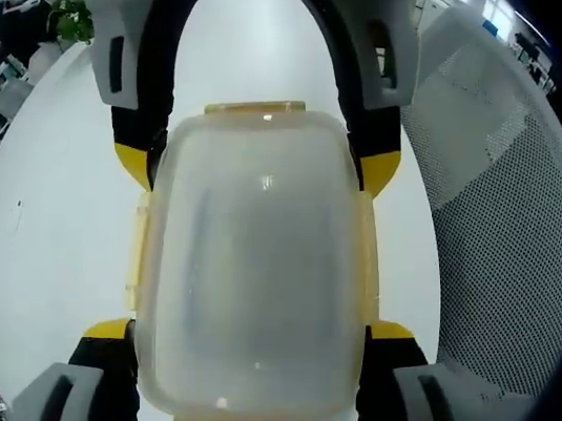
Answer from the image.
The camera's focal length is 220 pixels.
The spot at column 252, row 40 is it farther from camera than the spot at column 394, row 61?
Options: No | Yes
Yes
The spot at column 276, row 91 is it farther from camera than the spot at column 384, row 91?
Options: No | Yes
Yes
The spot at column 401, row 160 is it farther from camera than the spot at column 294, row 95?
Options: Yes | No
No
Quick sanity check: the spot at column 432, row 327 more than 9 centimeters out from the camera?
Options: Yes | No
Yes
